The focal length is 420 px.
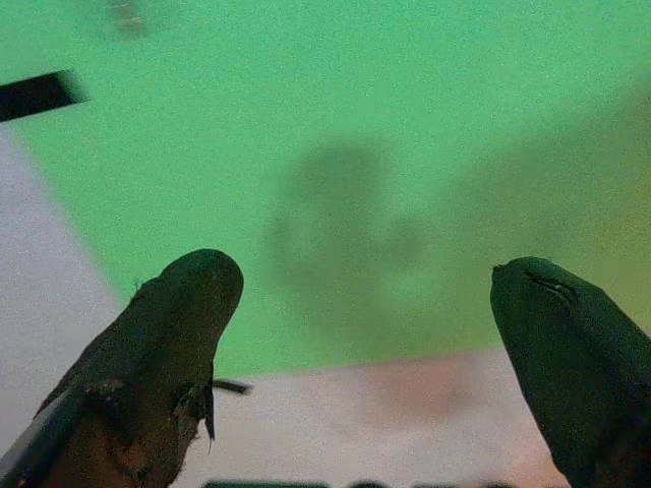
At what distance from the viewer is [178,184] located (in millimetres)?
247

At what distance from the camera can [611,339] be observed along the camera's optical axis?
6.5cm

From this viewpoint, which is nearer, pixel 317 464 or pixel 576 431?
pixel 576 431

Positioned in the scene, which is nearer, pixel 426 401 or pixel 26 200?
pixel 26 200

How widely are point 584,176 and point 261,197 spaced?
201 millimetres

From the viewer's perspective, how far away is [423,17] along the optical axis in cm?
20.4

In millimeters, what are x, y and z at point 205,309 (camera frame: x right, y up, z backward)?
(-24, -13, -82)

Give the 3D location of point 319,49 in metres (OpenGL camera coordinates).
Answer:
(-0.005, 0.098, -0.209)

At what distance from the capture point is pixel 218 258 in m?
0.094

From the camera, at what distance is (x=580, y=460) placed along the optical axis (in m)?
0.066

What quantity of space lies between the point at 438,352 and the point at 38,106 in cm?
31.6

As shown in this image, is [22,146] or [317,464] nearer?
[22,146]

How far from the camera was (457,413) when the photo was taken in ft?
1.287

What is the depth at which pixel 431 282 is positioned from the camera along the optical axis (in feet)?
0.975

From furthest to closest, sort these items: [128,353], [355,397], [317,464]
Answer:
[317,464]
[355,397]
[128,353]

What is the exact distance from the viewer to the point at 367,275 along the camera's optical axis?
0.292 meters

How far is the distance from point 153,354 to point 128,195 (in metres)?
0.213

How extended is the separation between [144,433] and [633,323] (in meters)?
0.080

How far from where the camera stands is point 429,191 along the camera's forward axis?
25.8 centimetres

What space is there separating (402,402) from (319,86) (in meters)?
0.288

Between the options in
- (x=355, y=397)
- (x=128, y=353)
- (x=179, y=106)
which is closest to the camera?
(x=128, y=353)

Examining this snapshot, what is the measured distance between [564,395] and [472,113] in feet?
0.633

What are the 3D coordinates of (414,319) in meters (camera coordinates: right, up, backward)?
(0.065, -0.059, -0.317)
